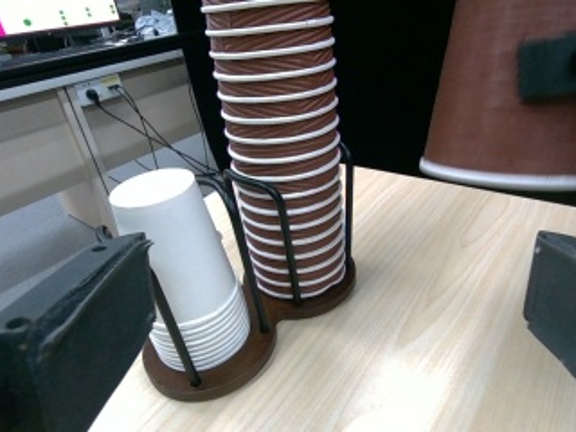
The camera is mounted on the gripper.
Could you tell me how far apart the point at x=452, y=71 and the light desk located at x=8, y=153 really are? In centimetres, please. 152.4
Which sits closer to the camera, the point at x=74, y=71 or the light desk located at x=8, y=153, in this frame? point at x=74, y=71
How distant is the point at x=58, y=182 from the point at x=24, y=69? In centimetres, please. 65.3
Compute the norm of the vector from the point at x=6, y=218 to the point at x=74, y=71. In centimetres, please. 146.7
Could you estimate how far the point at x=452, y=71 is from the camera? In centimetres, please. 18.8
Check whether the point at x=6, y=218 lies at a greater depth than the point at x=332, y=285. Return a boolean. True
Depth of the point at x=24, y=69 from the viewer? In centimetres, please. 90.3
